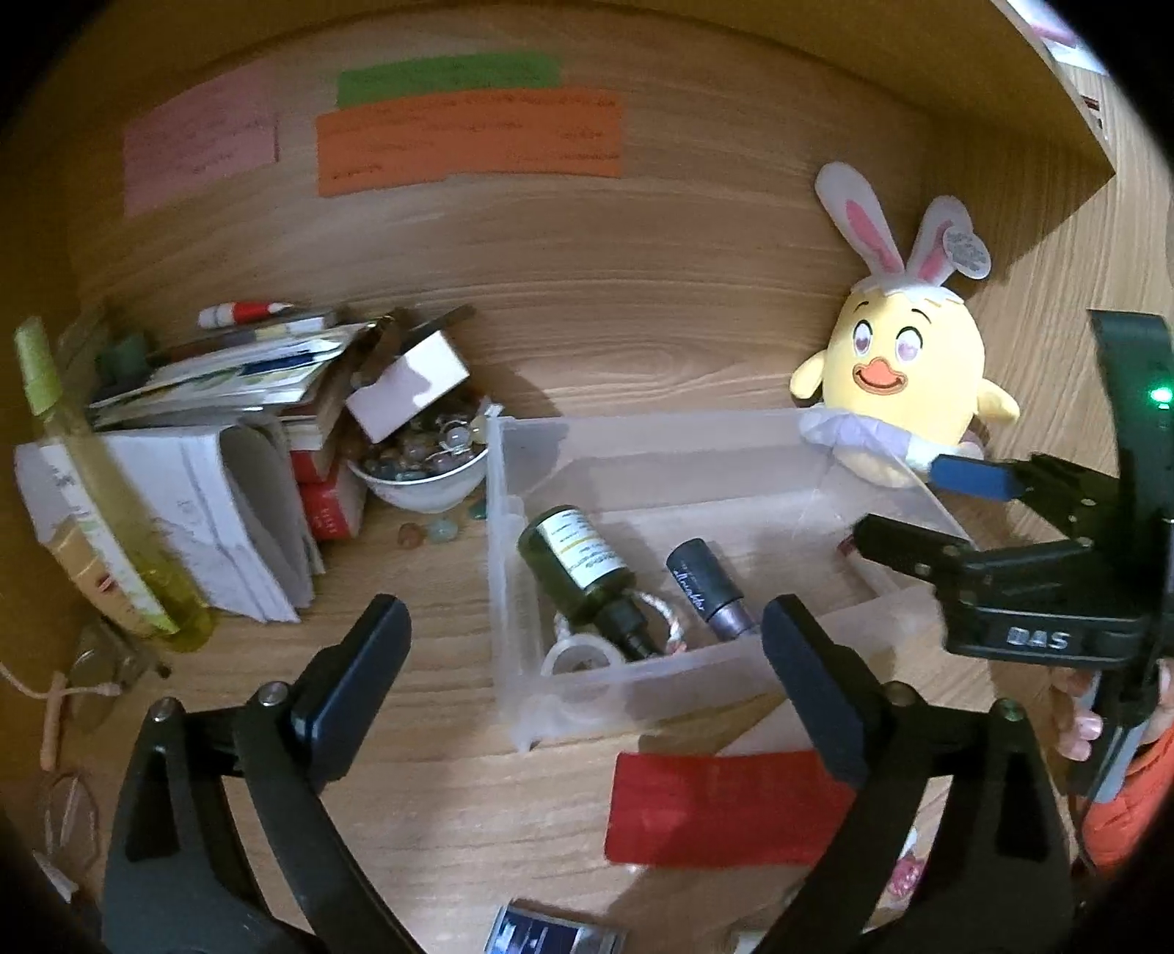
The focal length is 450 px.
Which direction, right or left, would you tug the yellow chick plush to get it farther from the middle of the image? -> right
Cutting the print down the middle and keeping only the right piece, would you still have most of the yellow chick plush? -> yes
